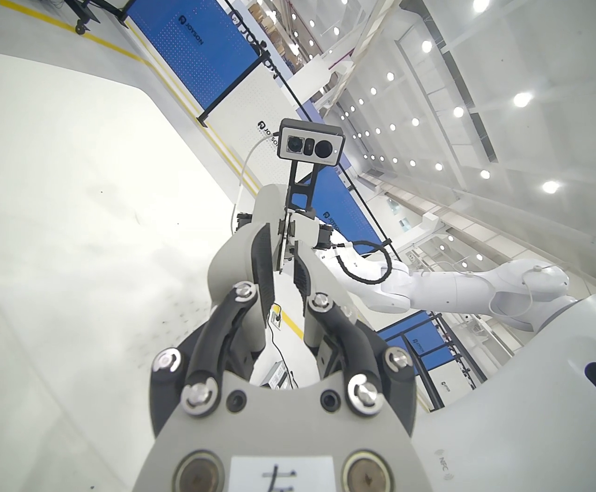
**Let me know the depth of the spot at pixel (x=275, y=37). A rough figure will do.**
546 centimetres

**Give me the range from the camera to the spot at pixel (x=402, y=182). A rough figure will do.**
696 centimetres

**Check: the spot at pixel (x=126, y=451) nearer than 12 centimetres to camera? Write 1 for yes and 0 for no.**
0

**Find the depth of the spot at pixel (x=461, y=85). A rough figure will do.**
435 centimetres

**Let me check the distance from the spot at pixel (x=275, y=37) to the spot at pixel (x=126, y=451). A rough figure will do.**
764 centimetres

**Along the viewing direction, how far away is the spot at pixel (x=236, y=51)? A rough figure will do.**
247 centimetres

